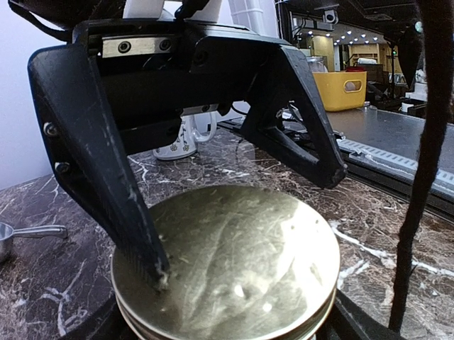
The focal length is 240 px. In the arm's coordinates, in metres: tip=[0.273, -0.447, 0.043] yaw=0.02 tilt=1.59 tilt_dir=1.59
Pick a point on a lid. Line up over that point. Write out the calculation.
Lid: at (254, 258)
Spot straight below the gripper: (227, 300)
Error right in the picture ≈ 0.011 m
Error up in the picture ≈ -0.007 m, after correcting for the viewing angle (in raw pixels, the point is above the landing spot)
Picture right, in the arm's axes = (cos(yaw), sin(yaw)) = (cos(0.02), sin(0.02)) = (1.000, 0.020)
Picture up, in the arm's axes = (-sin(yaw), cos(yaw)) = (-0.020, 1.000)
Move = error right × picture right + error up × picture up = 0.011 × (1.000, 0.020) + (-0.007) × (-0.020, 1.000) = (0.011, -0.007) m
Goal = tip + move = (0.273, -0.447) + (0.011, -0.007) = (0.284, -0.454) m
Distance to move = √(0.011² + (-0.007)²) = 0.013 m
Already lined up (within 0.02 m)? 0.013 < 0.02, so yes
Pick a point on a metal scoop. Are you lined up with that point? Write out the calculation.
Metal scoop: at (47, 230)
Spot straight below the gripper: (227, 300)
Error right in the picture ≈ -0.194 m
Error up in the picture ≈ 0.104 m
Picture right, in the arm's axes = (cos(yaw), sin(yaw)) = (cos(0.02), sin(0.02)) = (1.000, 0.020)
Picture up, in the arm's axes = (-sin(yaw), cos(yaw)) = (-0.020, 1.000)
Move = error right × picture right + error up × picture up = -0.194 × (1.000, 0.020) + 0.104 × (-0.020, 1.000) = (-0.196, 0.100) m
Goal = tip + move = (0.273, -0.447) + (-0.196, 0.100) = (0.077, -0.347) m
Distance to move = √((-0.196)² + 0.100²) = 0.220 m
Lined up (within 0.02 m)? 0.220 ≥ 0.02, so no
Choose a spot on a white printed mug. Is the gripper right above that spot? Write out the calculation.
White printed mug: at (183, 146)
Spot straight below the gripper: (227, 300)
Error right in the picture ≈ -0.073 m
Error up in the picture ≈ 0.334 m
Picture right, in the arm's axes = (cos(yaw), sin(yaw)) = (cos(0.02), sin(0.02)) = (1.000, 0.020)
Picture up, in the arm's axes = (-sin(yaw), cos(yaw)) = (-0.020, 1.000)
Move = error right × picture right + error up × picture up = -0.073 × (1.000, 0.020) + 0.334 × (-0.020, 1.000) = (-0.080, 0.333) m
Goal = tip + move = (0.273, -0.447) + (-0.080, 0.333) = (0.193, -0.114) m
Distance to move = √((-0.080)² + 0.333²) = 0.342 m
Lined up (within 0.02 m)? 0.342 ≥ 0.02, so no
